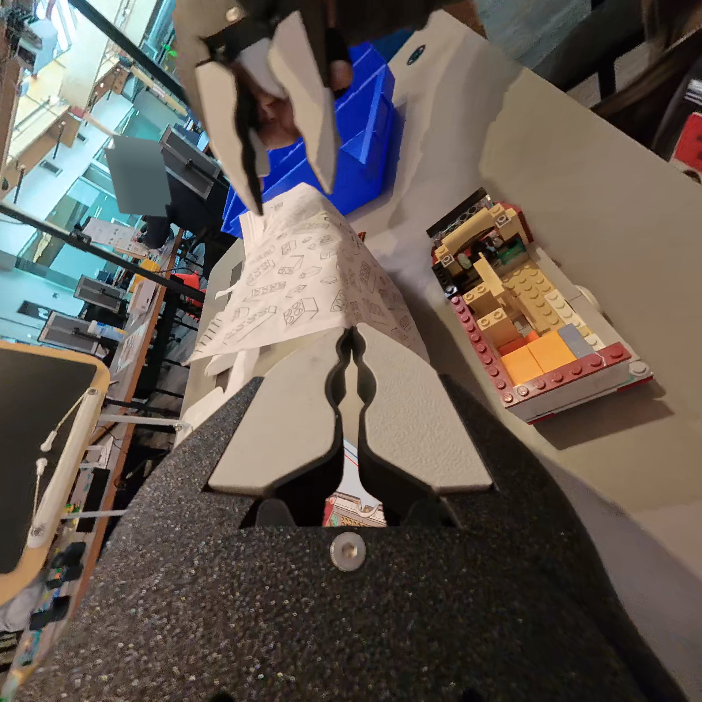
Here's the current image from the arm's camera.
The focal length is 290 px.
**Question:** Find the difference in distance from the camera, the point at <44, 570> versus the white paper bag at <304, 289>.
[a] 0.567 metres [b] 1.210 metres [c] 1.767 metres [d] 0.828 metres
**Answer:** b

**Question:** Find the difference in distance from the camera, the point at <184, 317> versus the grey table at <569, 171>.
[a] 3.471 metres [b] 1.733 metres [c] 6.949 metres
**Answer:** a

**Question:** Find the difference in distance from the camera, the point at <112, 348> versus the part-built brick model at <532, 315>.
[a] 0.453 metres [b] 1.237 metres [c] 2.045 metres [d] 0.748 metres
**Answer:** c

